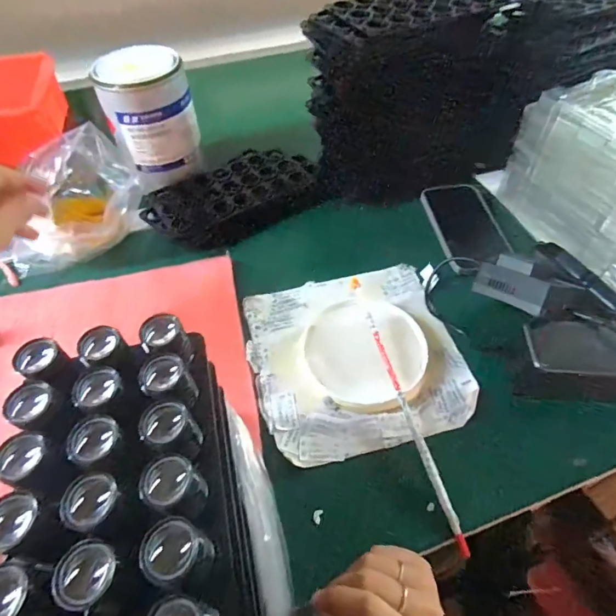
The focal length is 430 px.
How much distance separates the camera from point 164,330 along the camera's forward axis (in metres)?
0.226

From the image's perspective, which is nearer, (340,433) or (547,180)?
(340,433)

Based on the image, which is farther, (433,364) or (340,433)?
(433,364)

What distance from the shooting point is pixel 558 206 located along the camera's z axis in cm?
49.3

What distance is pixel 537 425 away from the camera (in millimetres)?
403

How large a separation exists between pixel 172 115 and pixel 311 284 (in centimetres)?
26.6

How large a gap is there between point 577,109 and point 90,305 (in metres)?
0.538

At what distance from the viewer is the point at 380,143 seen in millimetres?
530

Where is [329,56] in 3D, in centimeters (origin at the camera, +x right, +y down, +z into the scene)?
(2.4, -28.0, 47.5)

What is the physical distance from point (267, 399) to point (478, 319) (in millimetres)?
233

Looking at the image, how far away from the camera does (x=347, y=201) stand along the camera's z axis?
547 mm

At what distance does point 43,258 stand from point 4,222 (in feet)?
0.617

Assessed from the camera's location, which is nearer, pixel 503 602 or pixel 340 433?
pixel 340 433

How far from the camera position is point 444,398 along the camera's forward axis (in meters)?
0.394

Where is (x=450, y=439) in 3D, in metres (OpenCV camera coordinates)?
(0.147, 0.135, 0.439)

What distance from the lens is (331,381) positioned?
393 millimetres

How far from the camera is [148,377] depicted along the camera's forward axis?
21.5cm

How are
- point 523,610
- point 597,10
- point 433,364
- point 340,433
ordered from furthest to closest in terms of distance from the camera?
point 523,610
point 597,10
point 433,364
point 340,433

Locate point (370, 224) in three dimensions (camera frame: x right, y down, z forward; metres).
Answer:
(0.080, -0.106, 0.544)

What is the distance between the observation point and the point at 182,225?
1.693 ft

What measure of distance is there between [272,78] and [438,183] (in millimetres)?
466

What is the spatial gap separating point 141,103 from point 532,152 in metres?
0.458

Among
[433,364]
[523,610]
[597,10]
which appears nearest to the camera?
[433,364]
